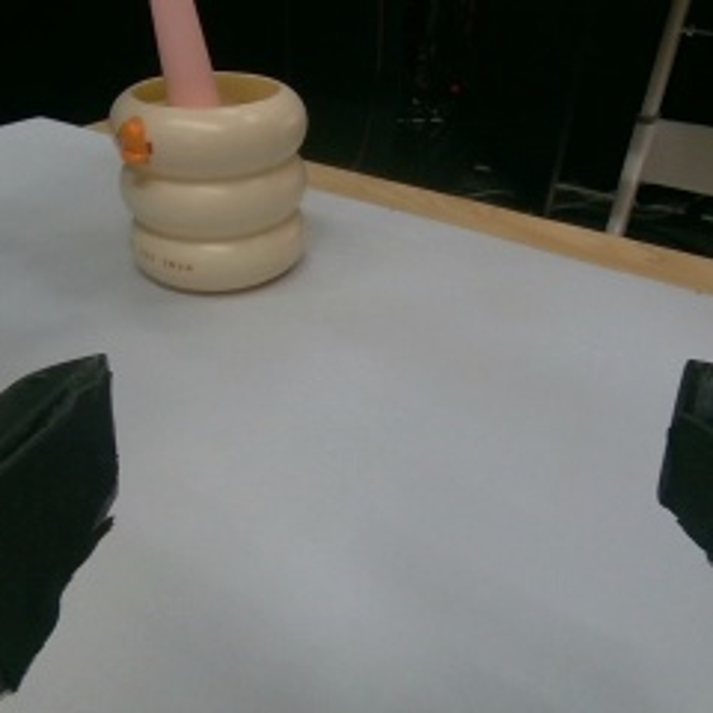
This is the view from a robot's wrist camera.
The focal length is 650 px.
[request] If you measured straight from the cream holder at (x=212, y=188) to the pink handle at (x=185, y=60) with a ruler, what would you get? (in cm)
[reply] 6.4 cm
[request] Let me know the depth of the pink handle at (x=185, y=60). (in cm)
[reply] 31.8 cm
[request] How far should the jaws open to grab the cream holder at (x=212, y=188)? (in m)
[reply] 0.094 m
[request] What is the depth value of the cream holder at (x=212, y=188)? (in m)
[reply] 0.321 m
